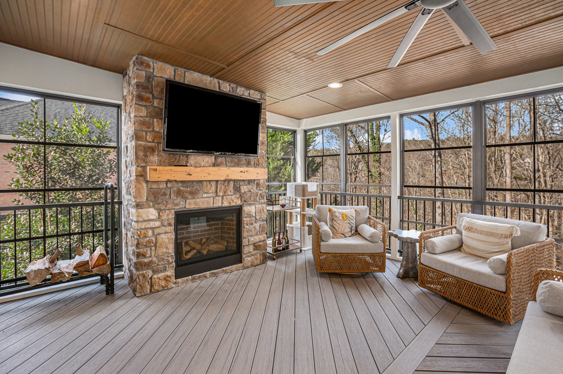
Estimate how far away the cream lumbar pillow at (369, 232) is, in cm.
354.5
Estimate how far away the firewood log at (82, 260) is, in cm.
278.5
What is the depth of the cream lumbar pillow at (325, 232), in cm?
348.6
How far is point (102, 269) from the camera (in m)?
2.824
